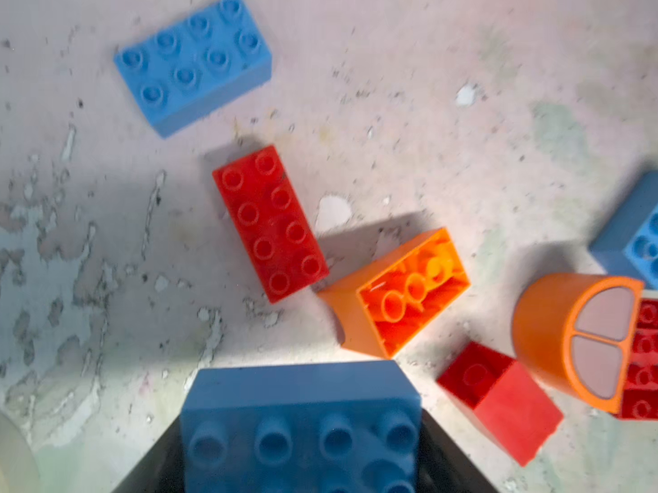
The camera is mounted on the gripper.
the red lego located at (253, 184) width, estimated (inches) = 1.2
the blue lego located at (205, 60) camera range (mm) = 136
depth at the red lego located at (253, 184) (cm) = 13.8
